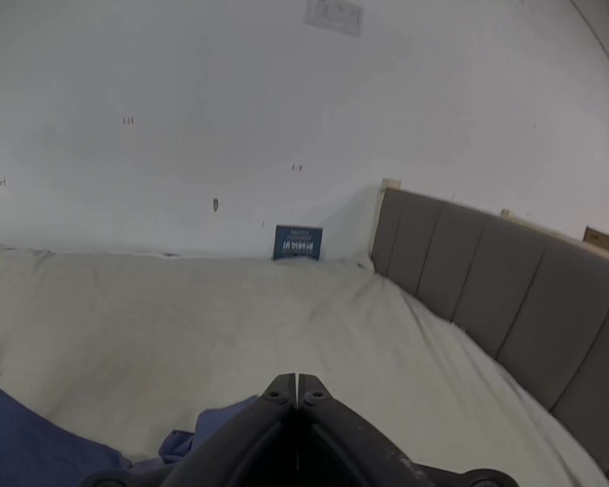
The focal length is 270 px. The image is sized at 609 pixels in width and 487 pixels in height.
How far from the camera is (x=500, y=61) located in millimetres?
978

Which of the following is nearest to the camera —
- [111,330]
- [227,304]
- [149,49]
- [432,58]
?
[111,330]

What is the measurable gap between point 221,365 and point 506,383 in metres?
0.489

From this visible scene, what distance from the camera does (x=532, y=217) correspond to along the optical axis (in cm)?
131.1

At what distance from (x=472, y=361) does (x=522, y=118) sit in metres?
1.457

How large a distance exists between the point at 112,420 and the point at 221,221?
0.752 meters

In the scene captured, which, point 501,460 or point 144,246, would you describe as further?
point 144,246

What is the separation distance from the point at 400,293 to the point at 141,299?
0.663 metres

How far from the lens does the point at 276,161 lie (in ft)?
3.018

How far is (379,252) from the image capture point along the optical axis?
910mm

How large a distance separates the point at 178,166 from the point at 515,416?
3.555 feet

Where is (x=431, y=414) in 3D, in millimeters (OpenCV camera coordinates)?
(192, 254, 326)

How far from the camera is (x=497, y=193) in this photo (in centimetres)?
118.5

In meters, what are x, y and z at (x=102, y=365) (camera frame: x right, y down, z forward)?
(-0.331, 0.194, 0.334)

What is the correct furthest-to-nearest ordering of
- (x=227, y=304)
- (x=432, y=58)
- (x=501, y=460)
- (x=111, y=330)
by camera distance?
1. (x=432, y=58)
2. (x=227, y=304)
3. (x=111, y=330)
4. (x=501, y=460)

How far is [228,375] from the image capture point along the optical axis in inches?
15.05

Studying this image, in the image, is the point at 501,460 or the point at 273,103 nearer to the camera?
the point at 501,460

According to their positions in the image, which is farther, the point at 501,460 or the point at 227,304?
the point at 227,304

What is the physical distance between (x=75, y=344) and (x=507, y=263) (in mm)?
818

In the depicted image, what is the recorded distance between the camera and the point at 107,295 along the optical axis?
1.762 ft

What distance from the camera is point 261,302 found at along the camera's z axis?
62.6 centimetres

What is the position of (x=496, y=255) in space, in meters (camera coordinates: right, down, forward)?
(0.379, 0.019, 0.455)

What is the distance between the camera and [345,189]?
100.5 cm
